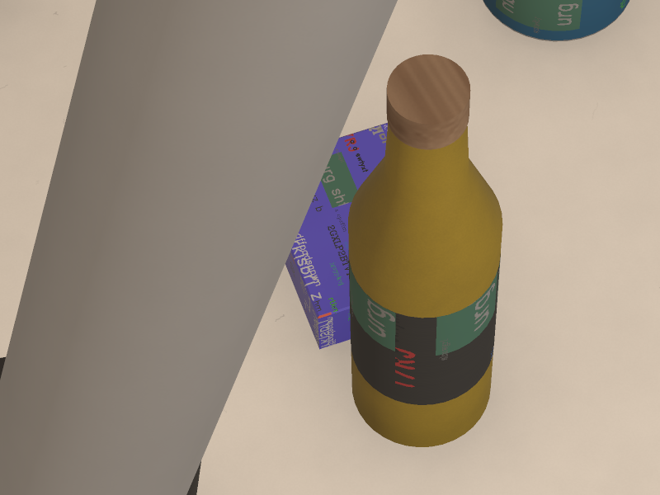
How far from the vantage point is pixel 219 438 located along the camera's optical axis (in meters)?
1.157

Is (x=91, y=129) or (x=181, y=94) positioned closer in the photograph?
(x=181, y=94)

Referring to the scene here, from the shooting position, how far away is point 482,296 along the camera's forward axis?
1059mm

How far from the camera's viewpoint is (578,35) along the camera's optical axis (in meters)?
1.249

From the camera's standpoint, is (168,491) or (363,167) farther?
(363,167)

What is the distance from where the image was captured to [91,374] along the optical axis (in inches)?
32.28

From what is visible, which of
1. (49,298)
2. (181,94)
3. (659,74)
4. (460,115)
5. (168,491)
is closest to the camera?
(181,94)

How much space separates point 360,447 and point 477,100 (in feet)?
0.605

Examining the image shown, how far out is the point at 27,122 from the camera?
4.066 feet

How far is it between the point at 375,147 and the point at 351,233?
0.511 feet

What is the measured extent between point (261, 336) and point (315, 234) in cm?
5.1

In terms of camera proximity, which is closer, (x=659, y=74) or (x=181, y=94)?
(x=181, y=94)

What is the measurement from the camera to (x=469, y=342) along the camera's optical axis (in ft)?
3.556

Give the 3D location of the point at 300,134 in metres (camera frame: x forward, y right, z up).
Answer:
(0.699, -0.008, 0.029)

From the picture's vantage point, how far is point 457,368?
1097 mm

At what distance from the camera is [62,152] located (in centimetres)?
76.0

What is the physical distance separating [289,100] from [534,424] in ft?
1.651

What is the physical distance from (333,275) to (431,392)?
8.2 cm

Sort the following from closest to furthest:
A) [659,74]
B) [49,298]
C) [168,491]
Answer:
[49,298], [168,491], [659,74]

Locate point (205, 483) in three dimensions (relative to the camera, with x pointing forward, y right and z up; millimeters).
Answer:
(1146, -53, -100)

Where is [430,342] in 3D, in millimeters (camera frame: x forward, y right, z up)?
(1071, 40, -38)

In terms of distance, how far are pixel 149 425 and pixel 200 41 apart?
21.5 centimetres

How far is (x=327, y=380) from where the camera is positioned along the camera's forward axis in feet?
3.838
